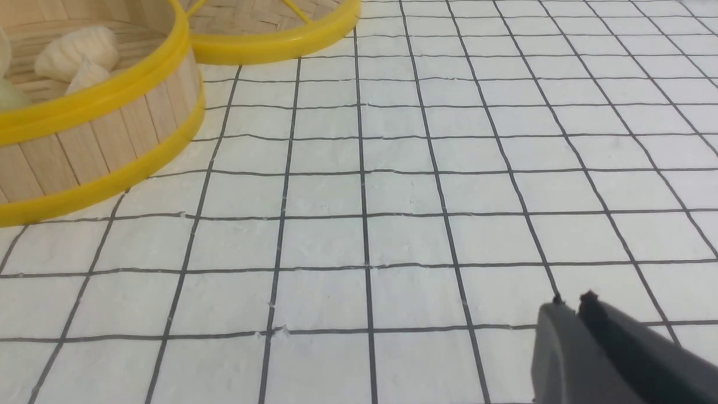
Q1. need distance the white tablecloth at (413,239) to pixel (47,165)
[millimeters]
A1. 202 millimeters

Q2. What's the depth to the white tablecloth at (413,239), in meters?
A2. The camera is 0.290 meters from the white tablecloth at (413,239).

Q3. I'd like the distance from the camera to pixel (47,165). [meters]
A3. It's about 0.290 meters away.

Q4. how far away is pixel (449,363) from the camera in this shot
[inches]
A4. I'd estimate 9.2 inches.

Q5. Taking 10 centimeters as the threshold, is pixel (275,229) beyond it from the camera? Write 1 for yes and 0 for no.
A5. 1

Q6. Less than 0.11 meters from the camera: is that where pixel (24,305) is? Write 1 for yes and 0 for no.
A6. 0

